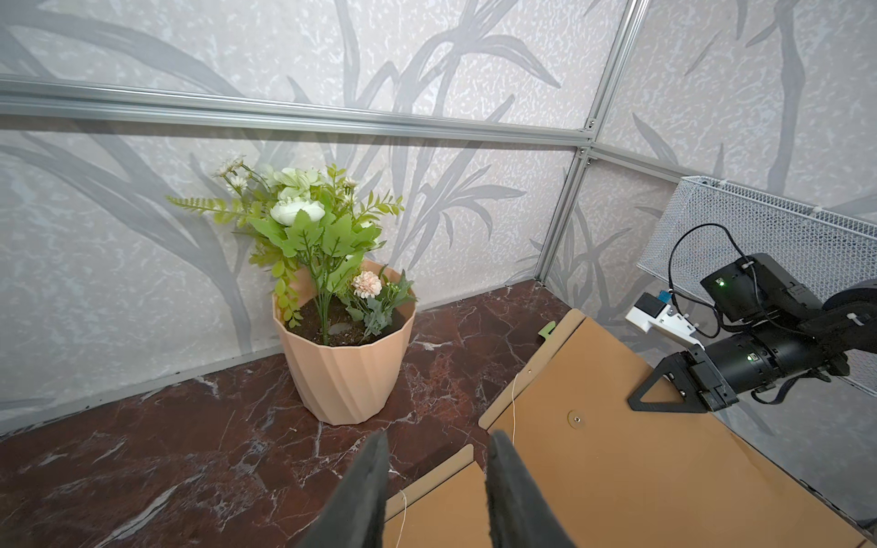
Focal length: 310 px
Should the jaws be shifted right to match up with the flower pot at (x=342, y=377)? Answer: no
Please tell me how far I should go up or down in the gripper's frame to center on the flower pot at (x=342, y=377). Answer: 0.202 m down
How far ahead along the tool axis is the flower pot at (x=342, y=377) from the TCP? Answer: 0.232 m
